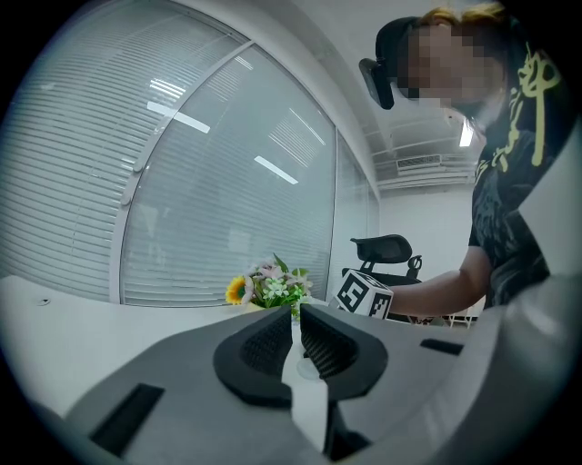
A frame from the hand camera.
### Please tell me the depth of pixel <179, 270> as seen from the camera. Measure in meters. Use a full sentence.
The range from the camera to pixel <179, 270> is 0.340 meters.

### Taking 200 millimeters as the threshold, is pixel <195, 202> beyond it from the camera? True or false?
True.

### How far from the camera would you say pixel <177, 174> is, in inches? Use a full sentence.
The camera is separated from pixel <177, 174> by 13.1 inches.

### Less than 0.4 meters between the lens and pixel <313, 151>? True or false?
False.

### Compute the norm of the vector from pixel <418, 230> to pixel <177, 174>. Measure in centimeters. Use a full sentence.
Measured in 3D, the distance from pixel <418, 230> to pixel <177, 174> is 345.2 centimeters.

